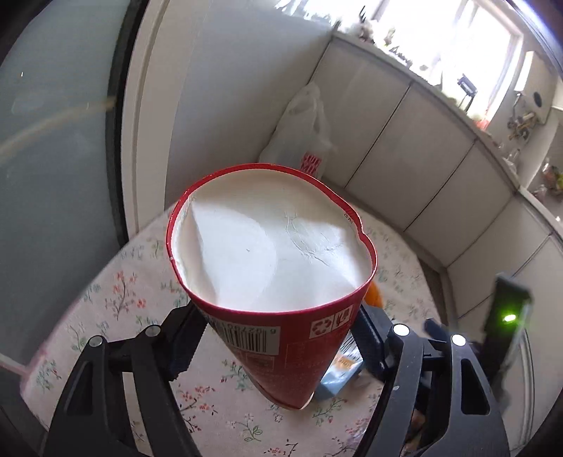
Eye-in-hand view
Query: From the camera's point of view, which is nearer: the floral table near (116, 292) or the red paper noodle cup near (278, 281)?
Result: red paper noodle cup
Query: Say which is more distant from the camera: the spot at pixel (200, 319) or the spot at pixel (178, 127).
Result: spot at pixel (178, 127)
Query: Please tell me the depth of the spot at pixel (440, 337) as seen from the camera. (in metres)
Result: 0.168
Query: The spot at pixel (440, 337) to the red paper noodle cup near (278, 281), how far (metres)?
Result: 0.222
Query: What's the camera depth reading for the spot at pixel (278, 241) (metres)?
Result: 0.095
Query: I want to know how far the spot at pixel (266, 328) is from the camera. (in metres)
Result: 0.063
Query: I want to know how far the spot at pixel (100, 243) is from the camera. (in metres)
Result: 0.215
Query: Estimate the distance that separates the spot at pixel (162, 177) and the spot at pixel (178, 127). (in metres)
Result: 0.187
